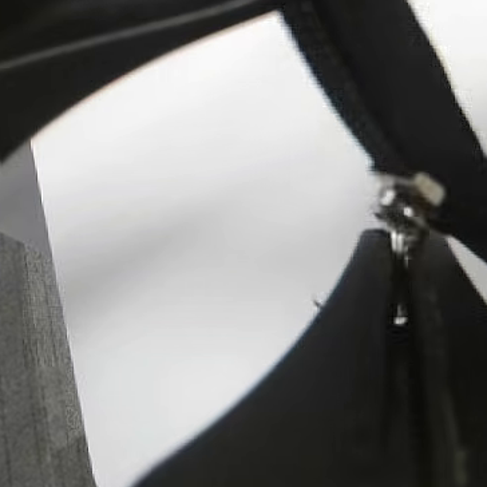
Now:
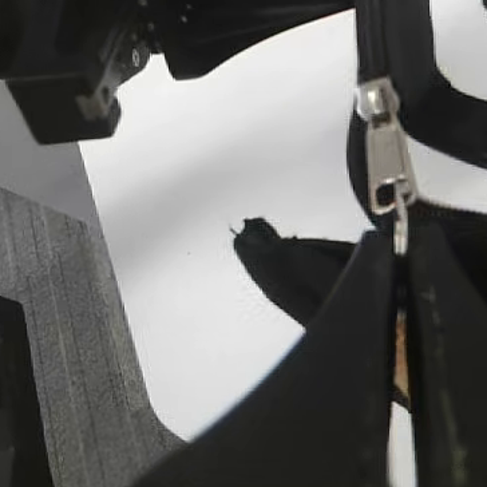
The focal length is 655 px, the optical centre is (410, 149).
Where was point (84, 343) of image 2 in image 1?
[8, 371]
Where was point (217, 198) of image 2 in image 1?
[189, 246]
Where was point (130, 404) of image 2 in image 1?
[52, 442]
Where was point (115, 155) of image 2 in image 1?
[76, 186]
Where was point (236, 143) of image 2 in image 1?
[215, 186]
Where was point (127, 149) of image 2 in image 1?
[90, 180]
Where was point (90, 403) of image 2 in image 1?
[8, 437]
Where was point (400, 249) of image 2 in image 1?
on the gripper
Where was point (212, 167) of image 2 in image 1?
[186, 210]
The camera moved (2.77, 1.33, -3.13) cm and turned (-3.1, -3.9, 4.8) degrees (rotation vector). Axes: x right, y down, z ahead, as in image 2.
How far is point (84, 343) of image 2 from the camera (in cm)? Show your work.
Match in image 1: (8, 371)
Lens distortion: small
Corrected for the turn = (8, 371) rotated by (3.1, 3.9, -4.8) degrees = (90, 354)
Shift in y = 354 − 343 = 11 px
Pixels from centre = 354 − 149 = 205 px
Depth = (focal length × move down − pixels from centre × move ahead) / shift = (655 × 1.33 − 205 × (-3.13)) / 11 = (871.15 − (-641.65)) / 11 = 1512.8 / 11 = 137.5 cm
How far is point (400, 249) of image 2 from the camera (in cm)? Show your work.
Match in image 1: it moves with the camera, so can't triangulate
Estimated depth ≈ 11.0 cm
